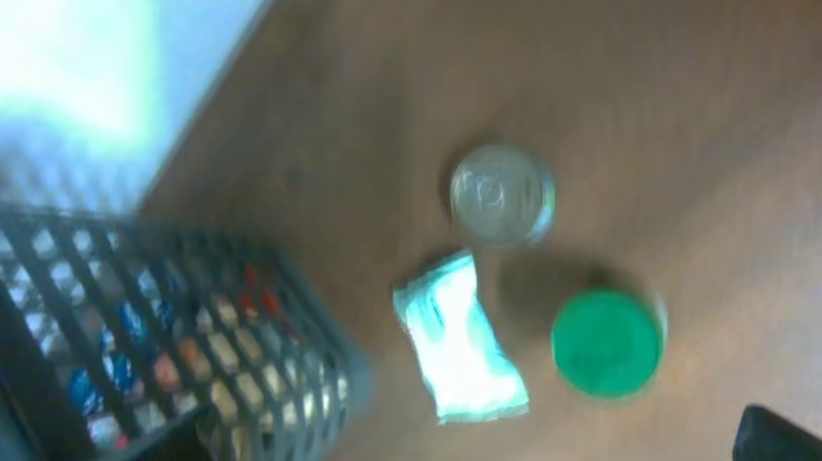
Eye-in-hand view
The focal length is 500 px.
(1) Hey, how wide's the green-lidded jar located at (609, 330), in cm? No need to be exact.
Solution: 6
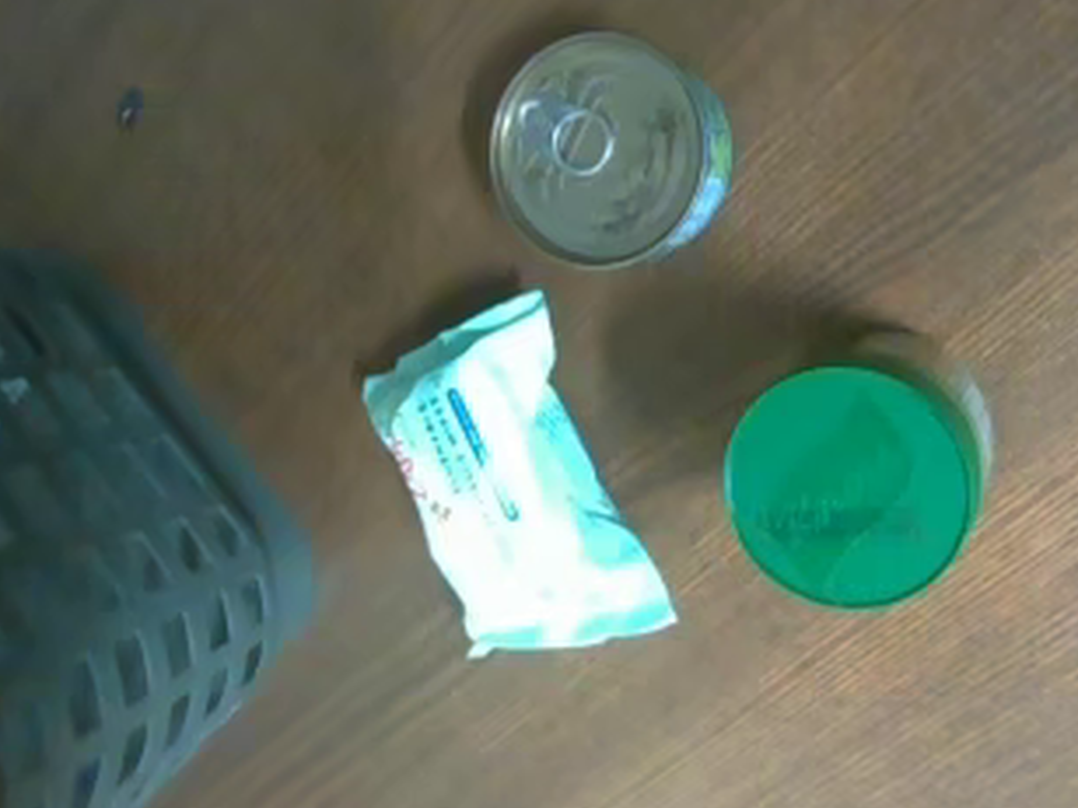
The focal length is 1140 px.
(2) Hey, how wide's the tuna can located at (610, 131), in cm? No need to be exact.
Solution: 8
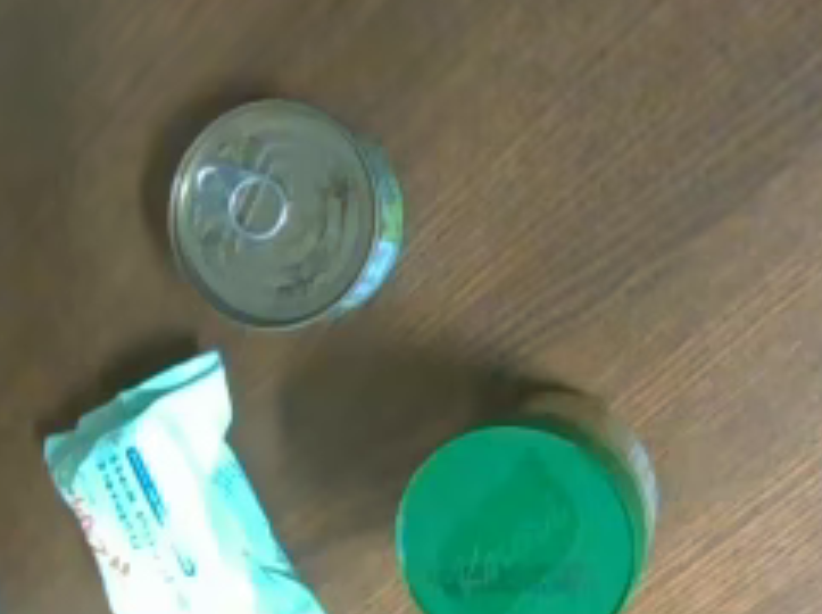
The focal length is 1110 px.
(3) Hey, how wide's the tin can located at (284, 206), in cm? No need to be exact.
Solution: 8
